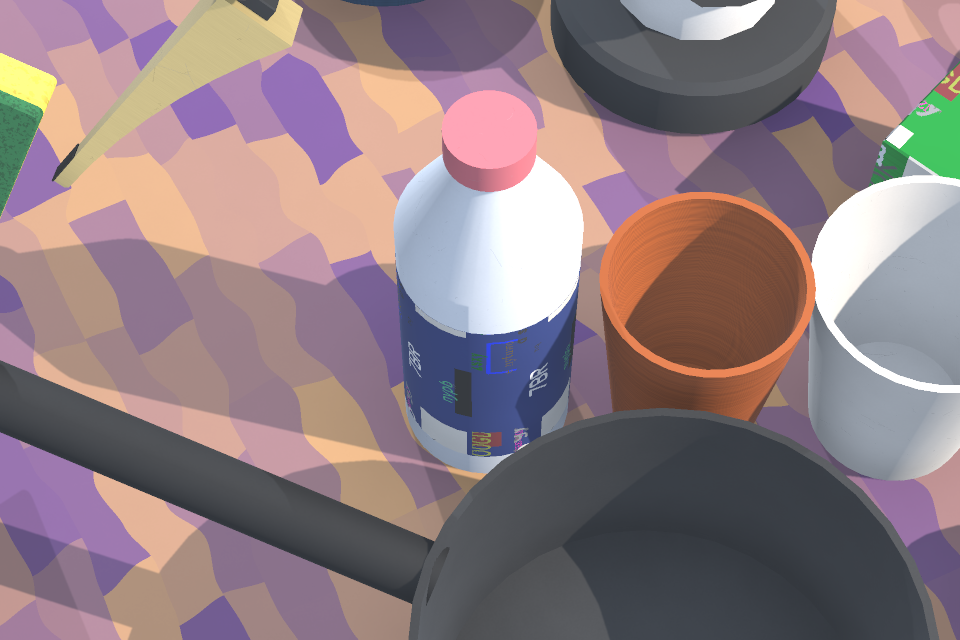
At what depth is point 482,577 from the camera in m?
0.72

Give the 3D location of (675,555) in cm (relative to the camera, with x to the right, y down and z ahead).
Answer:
(7.4, 8.9, 74.5)

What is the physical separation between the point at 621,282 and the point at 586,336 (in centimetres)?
8.3

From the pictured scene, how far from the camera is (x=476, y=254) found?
2.110 ft

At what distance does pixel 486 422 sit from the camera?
2.386ft

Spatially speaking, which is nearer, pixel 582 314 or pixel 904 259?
pixel 904 259

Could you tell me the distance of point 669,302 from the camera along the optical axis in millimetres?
751

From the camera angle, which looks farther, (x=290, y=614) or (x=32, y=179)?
(x=32, y=179)

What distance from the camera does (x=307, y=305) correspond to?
80.3cm

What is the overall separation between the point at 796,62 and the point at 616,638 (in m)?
0.26

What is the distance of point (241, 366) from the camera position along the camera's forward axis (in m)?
0.79

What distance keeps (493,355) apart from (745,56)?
0.697 ft

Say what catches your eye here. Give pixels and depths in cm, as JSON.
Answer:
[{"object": "cup", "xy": [702, 304], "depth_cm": 75.3}]

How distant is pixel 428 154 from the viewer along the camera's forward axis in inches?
33.04

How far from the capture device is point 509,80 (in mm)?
858

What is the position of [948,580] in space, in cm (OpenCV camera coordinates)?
(17.6, 9.8, 74.4)

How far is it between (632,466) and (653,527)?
5.3 centimetres

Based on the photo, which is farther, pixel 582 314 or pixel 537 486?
pixel 582 314
